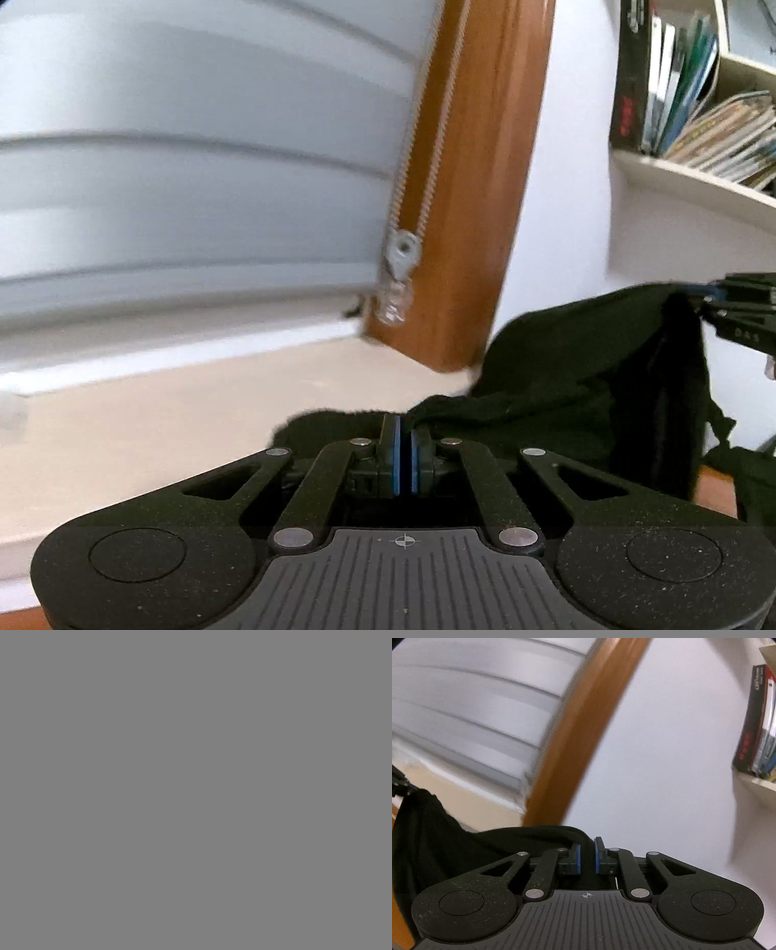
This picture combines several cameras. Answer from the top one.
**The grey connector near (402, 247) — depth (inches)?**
The depth is 14 inches.

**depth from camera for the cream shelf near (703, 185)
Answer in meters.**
0.50 meters.

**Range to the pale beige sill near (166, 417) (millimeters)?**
It's about 218 millimeters away.

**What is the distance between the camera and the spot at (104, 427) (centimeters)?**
19 centimeters or so.

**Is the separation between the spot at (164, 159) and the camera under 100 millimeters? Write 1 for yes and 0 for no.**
0

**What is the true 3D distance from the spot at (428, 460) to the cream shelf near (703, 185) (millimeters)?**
About 744 millimeters, straight-line.

